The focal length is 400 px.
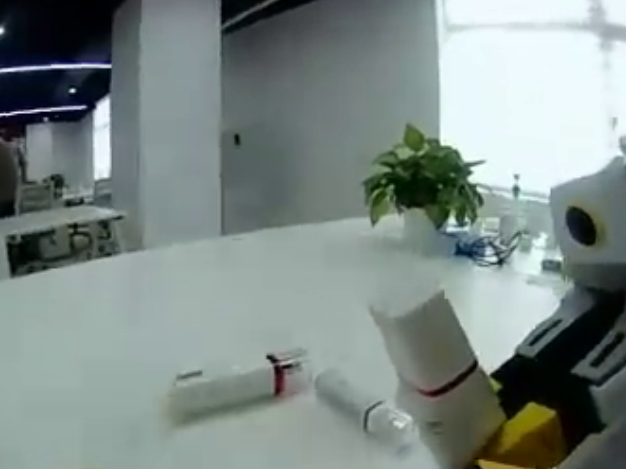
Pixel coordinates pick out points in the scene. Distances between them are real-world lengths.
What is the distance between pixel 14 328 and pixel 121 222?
254.5 cm

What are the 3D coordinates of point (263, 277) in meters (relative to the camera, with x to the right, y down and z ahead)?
(-0.108, 0.093, 0.870)

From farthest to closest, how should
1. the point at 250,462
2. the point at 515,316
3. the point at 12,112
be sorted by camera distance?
1. the point at 12,112
2. the point at 515,316
3. the point at 250,462

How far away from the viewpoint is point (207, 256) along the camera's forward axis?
1075mm

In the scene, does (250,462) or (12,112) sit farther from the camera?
(12,112)

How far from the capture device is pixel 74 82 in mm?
4887

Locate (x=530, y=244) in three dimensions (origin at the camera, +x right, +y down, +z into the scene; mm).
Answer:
(798, 13, 1311)

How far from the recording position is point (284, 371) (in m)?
0.419

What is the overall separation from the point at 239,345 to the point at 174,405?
168mm

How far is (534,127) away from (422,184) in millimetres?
1544

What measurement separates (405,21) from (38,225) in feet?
9.489

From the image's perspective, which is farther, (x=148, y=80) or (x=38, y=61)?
(x=38, y=61)

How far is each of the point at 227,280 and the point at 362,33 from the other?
2.660 meters

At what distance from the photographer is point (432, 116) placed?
2565 mm

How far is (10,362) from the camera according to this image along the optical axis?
422mm

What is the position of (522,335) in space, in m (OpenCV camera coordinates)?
(0.348, 0.153, 0.576)

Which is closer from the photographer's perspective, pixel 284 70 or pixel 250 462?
pixel 250 462

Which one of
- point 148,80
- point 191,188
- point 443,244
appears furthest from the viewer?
point 191,188

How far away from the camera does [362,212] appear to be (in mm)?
3015

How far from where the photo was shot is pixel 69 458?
268 millimetres

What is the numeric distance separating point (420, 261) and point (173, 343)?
28.22 inches

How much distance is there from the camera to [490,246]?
3.606 feet

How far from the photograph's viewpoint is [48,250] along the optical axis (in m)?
3.743
